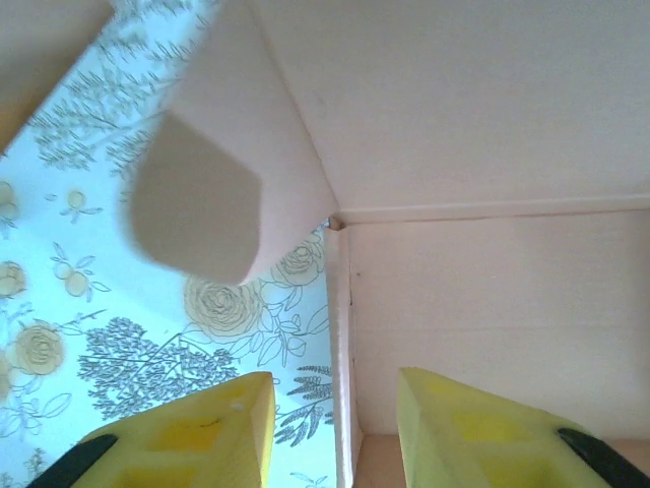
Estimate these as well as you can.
measured depth of the table seen at (92, 306) (meters) = 0.20
measured distance the table seen at (92, 306) to the paper box seen at (488, 306) (meters) = 0.19
the paper box seen at (488, 306) depth estimate (meters) = 0.17
viewer distance to the spot at (212, 194) (meters) = 0.19
the spot at (324, 66) / the spot at (181, 111) distance (meters) = 0.07
